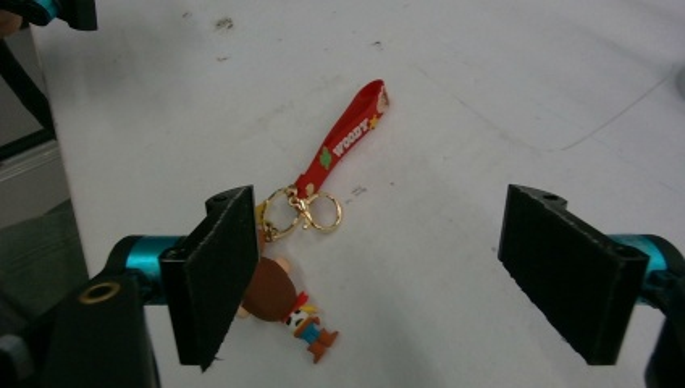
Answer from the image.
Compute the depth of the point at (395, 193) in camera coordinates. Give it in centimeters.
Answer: Approximately 21.2 centimeters.
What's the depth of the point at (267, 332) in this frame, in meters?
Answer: Approximately 0.177 meters.
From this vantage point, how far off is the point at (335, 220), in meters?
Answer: Approximately 0.207 meters.
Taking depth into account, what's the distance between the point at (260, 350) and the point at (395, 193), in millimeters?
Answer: Approximately 113 millimeters.
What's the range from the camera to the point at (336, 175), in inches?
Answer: Approximately 8.8 inches.
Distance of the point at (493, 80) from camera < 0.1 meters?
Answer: No.
